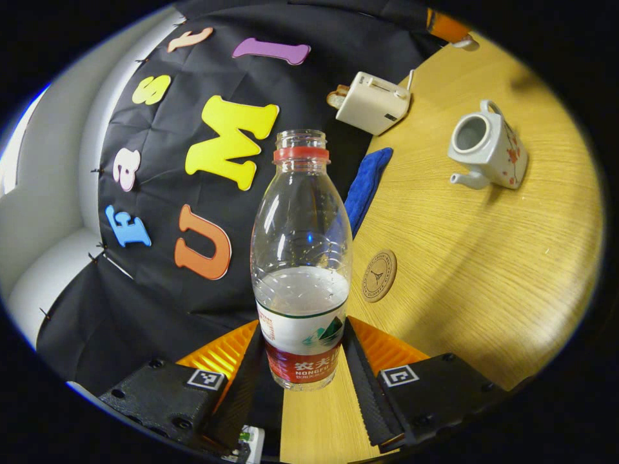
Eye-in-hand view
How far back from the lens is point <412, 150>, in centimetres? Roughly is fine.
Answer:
34 cm from the camera.
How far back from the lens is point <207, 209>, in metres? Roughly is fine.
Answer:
I'd estimate 0.66 m.
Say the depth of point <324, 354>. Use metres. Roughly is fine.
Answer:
Its depth is about 0.11 m.
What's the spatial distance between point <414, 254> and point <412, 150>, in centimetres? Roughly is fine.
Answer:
Just about 25 cm.
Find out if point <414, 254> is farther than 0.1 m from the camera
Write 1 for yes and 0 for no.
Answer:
1
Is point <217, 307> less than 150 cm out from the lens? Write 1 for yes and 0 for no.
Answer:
1
